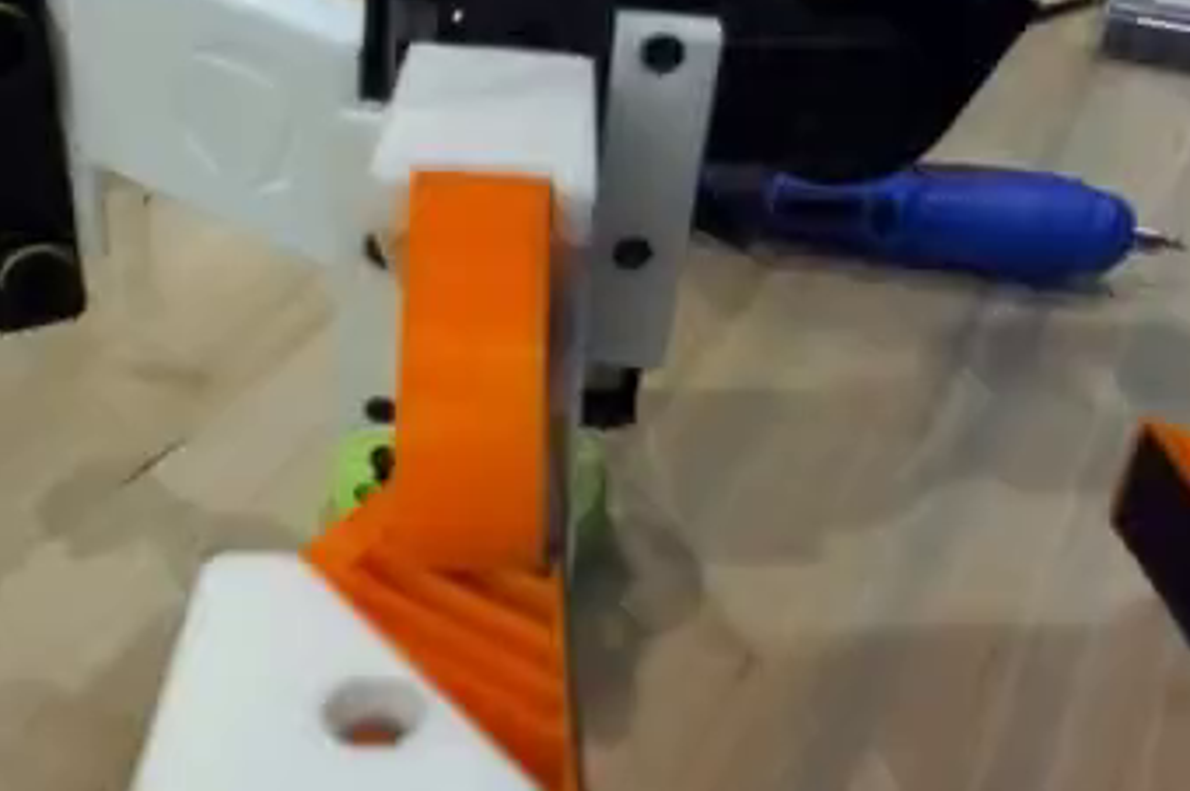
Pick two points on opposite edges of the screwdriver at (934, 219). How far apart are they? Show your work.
Real span ≈ 4.4 cm
Opposite edges: (930, 268), (939, 167)
Span in the image = √((939 - 930)² + (268 - 167)²) = 101 px
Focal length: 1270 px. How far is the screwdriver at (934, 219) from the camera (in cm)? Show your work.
Distance from the camera = focal length · real span / span in the image = 1270 · 4.4 / 101 = 55.3 cm
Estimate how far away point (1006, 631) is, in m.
0.398
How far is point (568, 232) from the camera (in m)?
0.179
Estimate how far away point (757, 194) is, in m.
0.566
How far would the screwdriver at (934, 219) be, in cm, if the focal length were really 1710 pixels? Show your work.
Distance from the camera = focal length · real span / span in the image = 1710 · 4.4 / 101 = 74.5 cm
